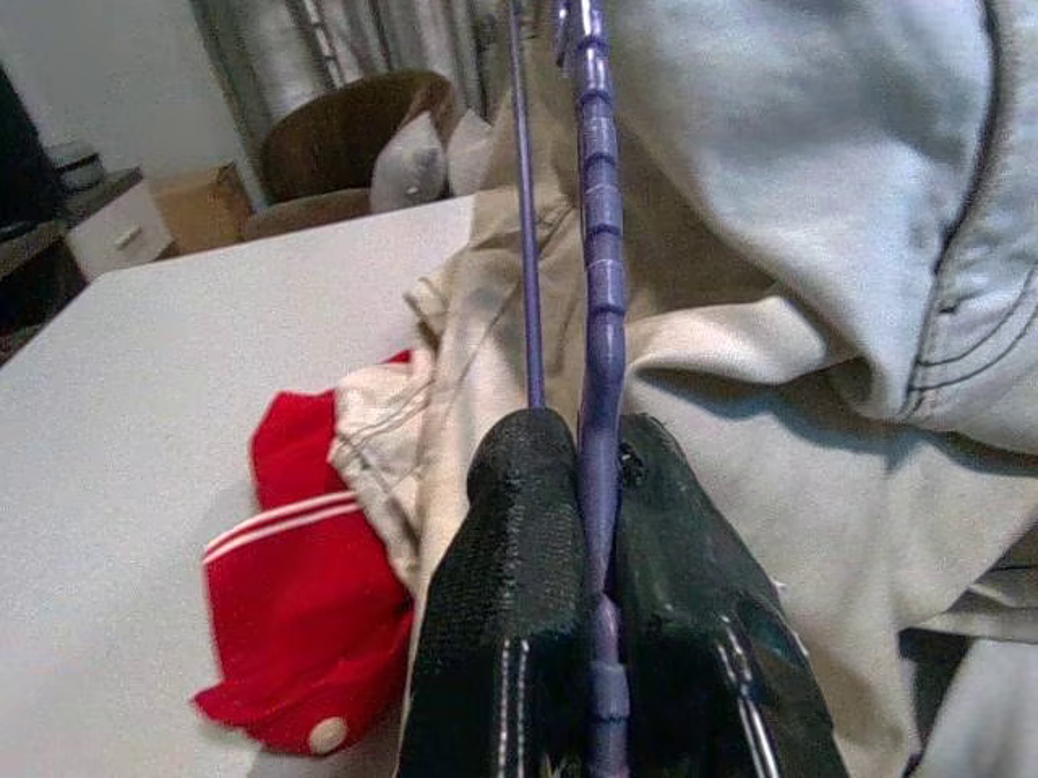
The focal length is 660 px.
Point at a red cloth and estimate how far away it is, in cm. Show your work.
Position in the image: (308, 600)
Edges: (204, 566), (394, 577)
Span in the image = sqrt((394 - 204)^2 + (577 - 566)^2) = 190 px
Physical span ≈ 6.8 cm
Depth = focal length * physical span / span in the image = 660 * 6.8 / 190 = 23.6 cm
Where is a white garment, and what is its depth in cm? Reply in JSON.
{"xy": [802, 141], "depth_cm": 13.1}
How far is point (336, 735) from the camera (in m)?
0.210
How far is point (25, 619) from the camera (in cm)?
29.6
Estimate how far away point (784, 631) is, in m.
0.061
